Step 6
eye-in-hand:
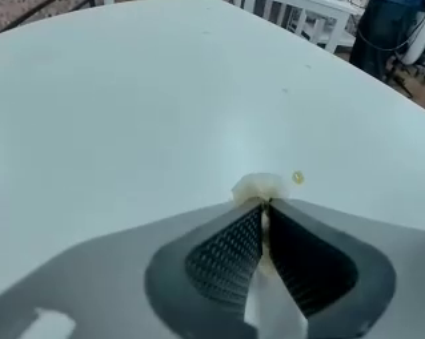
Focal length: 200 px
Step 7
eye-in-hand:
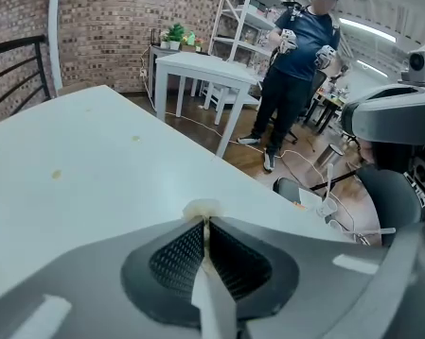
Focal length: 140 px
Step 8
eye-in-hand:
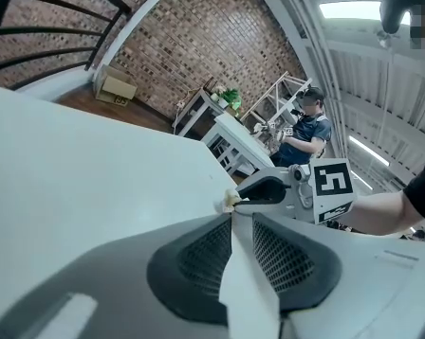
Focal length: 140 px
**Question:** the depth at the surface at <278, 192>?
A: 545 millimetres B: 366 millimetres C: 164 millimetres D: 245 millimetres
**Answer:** D

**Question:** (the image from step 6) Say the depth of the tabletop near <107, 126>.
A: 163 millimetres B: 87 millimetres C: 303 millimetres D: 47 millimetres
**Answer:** A

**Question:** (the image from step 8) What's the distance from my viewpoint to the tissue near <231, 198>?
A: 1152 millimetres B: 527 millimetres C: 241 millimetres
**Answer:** C

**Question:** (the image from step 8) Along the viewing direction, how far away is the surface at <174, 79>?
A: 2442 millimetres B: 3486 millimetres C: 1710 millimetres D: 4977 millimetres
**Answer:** C

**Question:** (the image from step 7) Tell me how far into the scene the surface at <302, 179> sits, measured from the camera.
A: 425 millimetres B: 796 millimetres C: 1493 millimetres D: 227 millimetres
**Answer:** C

